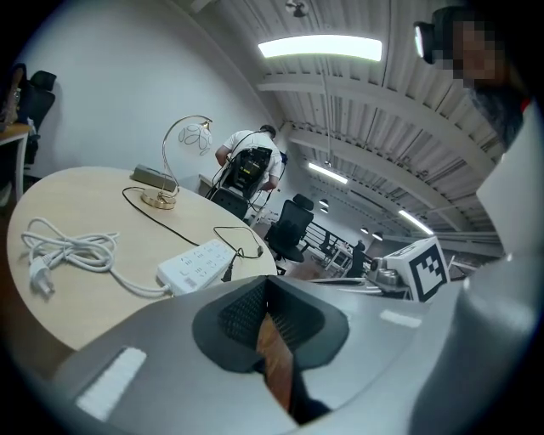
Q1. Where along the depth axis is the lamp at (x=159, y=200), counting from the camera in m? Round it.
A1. about 0.4 m

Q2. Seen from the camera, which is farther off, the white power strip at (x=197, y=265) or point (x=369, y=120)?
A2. point (x=369, y=120)

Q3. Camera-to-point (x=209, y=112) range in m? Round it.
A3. about 1.4 m

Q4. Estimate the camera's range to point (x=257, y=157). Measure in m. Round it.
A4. about 0.9 m

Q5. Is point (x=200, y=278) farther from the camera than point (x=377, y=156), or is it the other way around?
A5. point (x=377, y=156)

